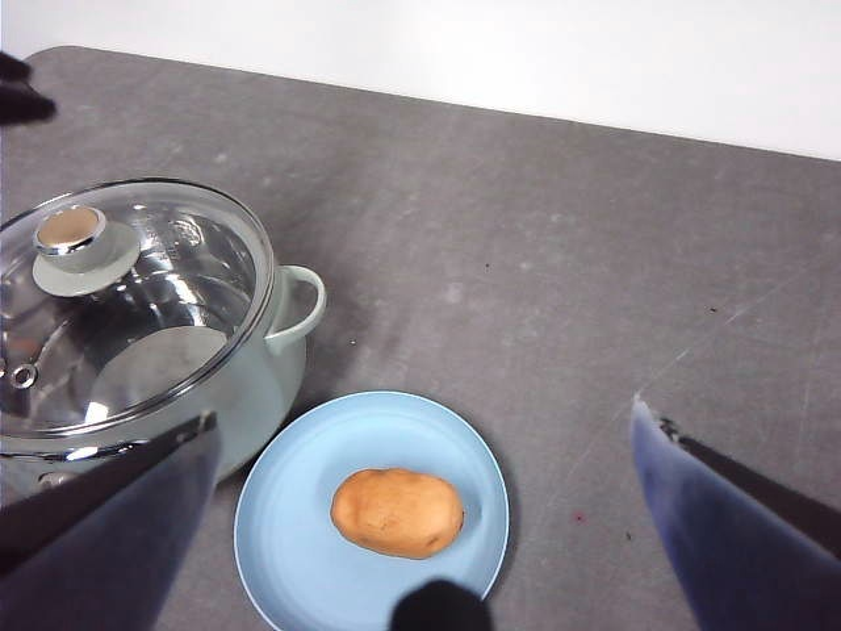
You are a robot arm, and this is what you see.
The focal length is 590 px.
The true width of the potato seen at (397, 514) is 5.8 cm.
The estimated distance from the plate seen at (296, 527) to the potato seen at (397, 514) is 9.5 cm.
